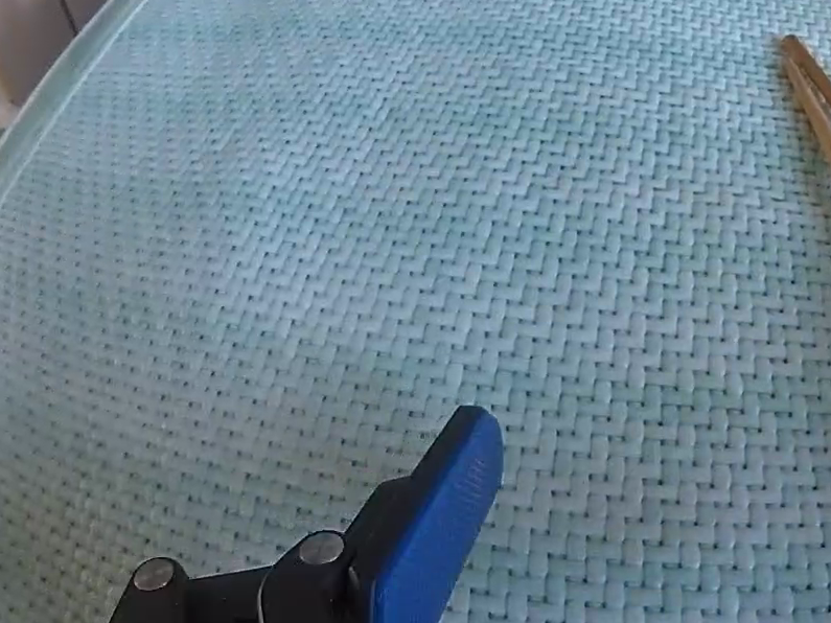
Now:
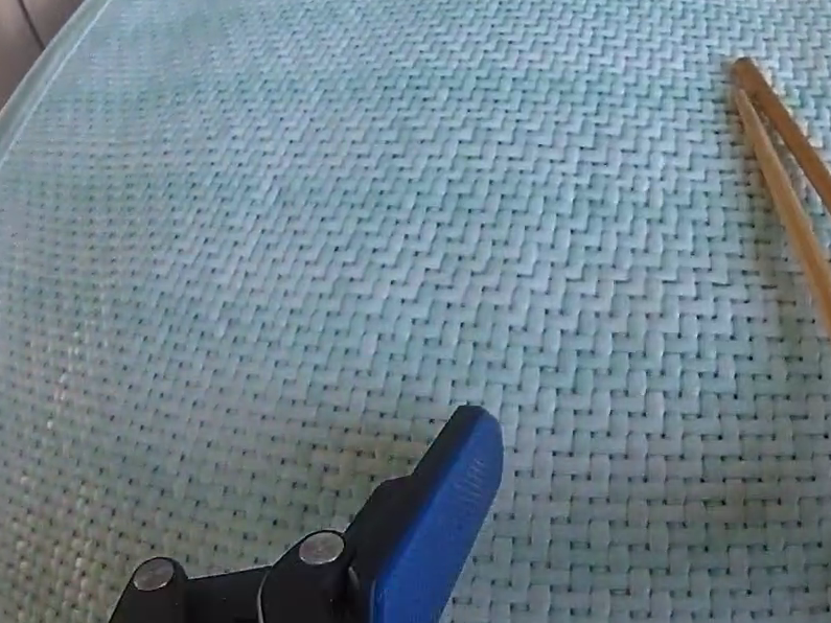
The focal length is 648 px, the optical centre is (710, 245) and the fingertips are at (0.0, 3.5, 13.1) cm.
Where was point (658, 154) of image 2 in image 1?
[724, 101]
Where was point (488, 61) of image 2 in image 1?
[576, 21]
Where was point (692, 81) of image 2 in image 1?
[748, 50]
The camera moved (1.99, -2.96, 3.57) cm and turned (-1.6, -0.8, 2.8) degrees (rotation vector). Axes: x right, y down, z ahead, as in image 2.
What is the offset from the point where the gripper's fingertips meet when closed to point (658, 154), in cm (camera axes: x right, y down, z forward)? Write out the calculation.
Match in image 1: (724, 101)
Lens distortion: small
Without the rotation = (724, 101) rotated by (1.6, 0.8, -2.8) degrees = (726, 81)
Disparity in y = 81 - 154 = -73 px
Pixels from centre = 81 - 245 = -164 px
Depth = (focal length * move down - pixels from centre * move ahead) / disparity = (648 * (-2.96) - (-164) * 3.57) / (-73) = (-1918.08 - (-585.48)) / (-73) = -1332.6 / (-73) = 18.3 cm
Right of the camera = (x - centre x) * depth / focal length = (658 - 710) * 18.3 / 648 = -1.5 cm
Down from the camera = (y - centre y) * depth / focal length = (154 - 245) * 18.3 / 648 = -2.6 cm
Offset = (right, down, depth) - fingertips = (-1.5, -2.6, 18.3) - (0.0, 3.5, 13.1) = (-1.5, -6.1, 5.2) cm
Between the fingers? no
